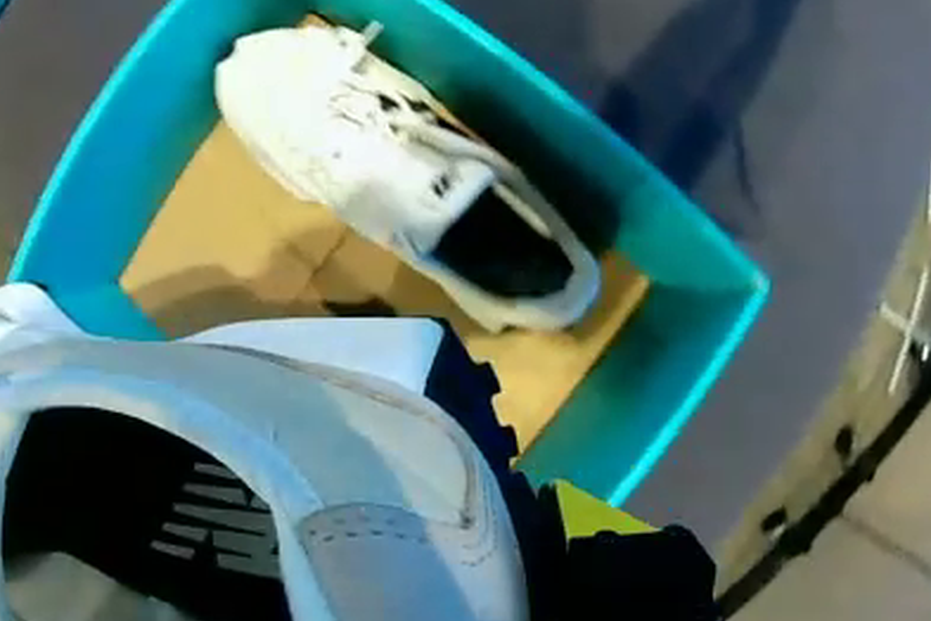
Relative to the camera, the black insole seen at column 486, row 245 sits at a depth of 321 millimeters.
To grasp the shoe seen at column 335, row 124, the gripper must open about 79 millimeters.
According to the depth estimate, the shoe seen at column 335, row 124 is 257 millimeters from the camera.
